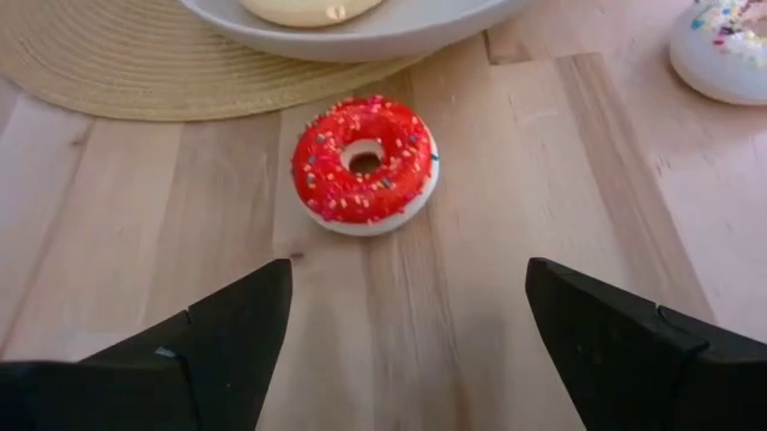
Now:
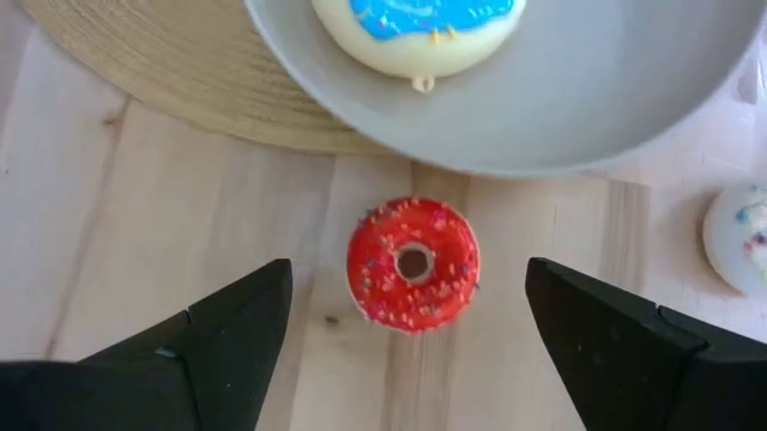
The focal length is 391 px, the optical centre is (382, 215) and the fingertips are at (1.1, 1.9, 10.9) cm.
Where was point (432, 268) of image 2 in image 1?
[382, 156]
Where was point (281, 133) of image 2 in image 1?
[229, 106]
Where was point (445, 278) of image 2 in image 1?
[393, 153]
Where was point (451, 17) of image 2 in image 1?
out of view
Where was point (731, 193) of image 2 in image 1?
[680, 18]
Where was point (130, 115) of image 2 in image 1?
[94, 132]
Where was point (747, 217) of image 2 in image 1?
[703, 22]
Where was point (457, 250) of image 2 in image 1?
[400, 127]
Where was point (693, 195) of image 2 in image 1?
[651, 48]
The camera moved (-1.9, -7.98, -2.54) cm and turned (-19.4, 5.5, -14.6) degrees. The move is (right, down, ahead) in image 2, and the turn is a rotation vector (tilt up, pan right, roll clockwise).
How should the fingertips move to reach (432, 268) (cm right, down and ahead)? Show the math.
Same point in image 1: (382, 156)
Lens distortion: small
Corrected for the turn = (382, 156) rotated by (19.4, -5.5, 14.6) degrees = (377, 5)
Shift in y = 5 - 268 = -263 px
Pixels from centre = 5 - 215 = -210 px
Depth = (focal length * move down - pixels from centre * move ahead) / shift = (391 * (-7.98) - (-210) * (-2.54)) / (-263) = (-3120.18 - 533.4) / (-263) = -3653.58 / (-263) = 13.9 cm
Right of the camera = (x - centre x) * depth / focal length = (432 - 382) * 13.9 / 391 = 1.8 cm
Down from the camera = (y - centre y) * depth / focal length = (268 - 215) * 13.9 / 391 = 1.9 cm
Offset = (right, down, depth) - fingertips = (1.8, 1.9, 13.9) - (1.1, 1.9, 10.9) = (0.7, 0.0, 3.0) cm
Would closing now pinch that exact spot? no
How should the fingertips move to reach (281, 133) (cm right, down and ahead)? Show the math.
Same point in image 1: (229, 106)
Lens distortion: small
Corrected for the turn = (229, 106) rotated by (19.4, -5.5, 14.6) degrees = (208, -120)
Shift in y = -120 - 133 = -253 px
Pixels from centre = -120 - 215 = -335 px
Depth = (focal length * move down - pixels from centre * move ahead) / shift = (391 * (-7.98) - (-335) * (-2.54)) / (-253) = (-3120.18 - 850.9) / (-253) = -3971.08 / (-253) = 15.7 cm
Right of the camera = (x - centre x) * depth / focal length = (281 - 382) * 15.7 / 391 = -4.1 cm
Down from the camera = (y - centre y) * depth / focal length = (133 - 215) * 15.7 / 391 = -3.3 cm
Offset = (right, down, depth) - fingertips = (-4.1, -3.3, 15.7) - (1.1, 1.9, 10.9) = (-5.2, -5.2, 4.8) cm
Would closing now pinch that exact spot? no
